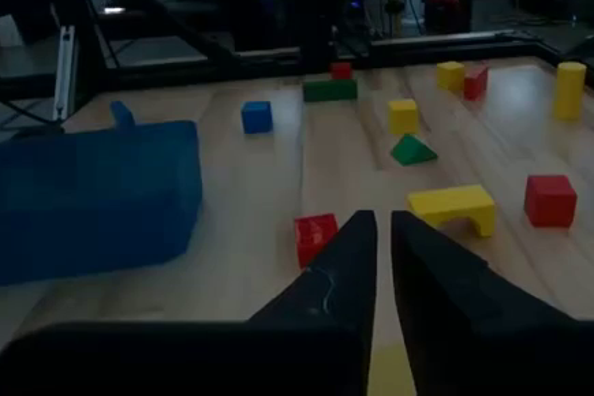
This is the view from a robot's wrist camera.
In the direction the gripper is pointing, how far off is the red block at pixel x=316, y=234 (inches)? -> 7.2
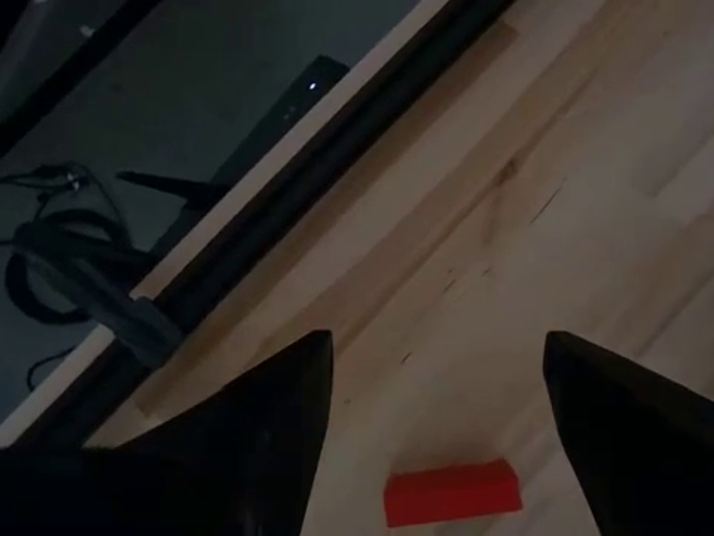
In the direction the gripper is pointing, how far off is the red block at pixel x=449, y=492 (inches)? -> 2.9
